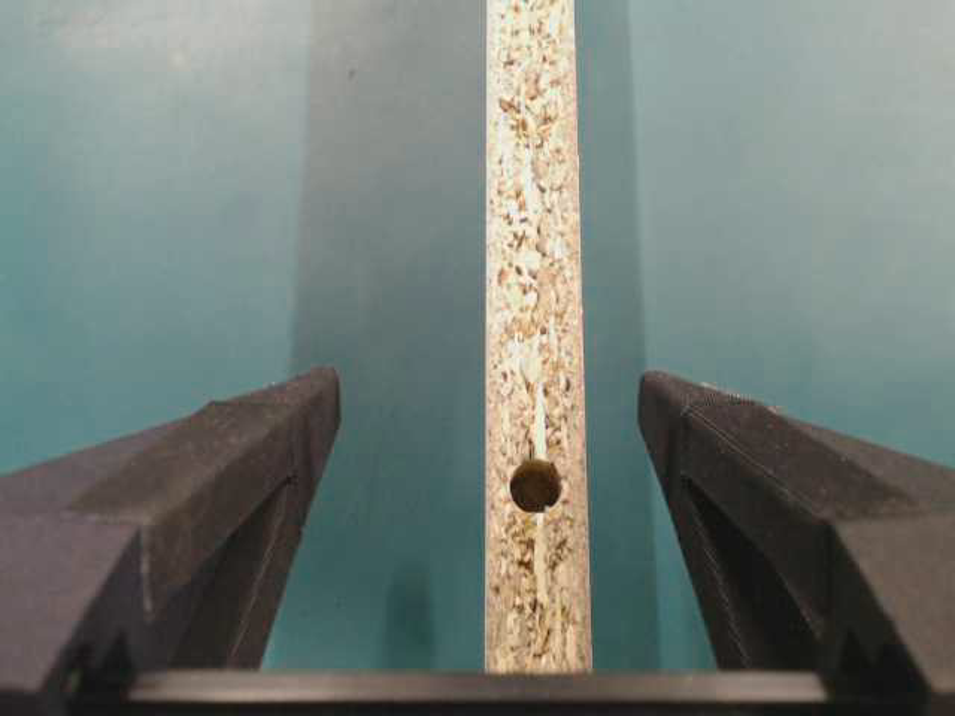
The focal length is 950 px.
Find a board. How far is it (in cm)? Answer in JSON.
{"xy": [534, 225], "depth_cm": 15.0}
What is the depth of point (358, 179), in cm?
20.8
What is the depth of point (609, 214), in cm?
20.4
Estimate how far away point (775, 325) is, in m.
0.198
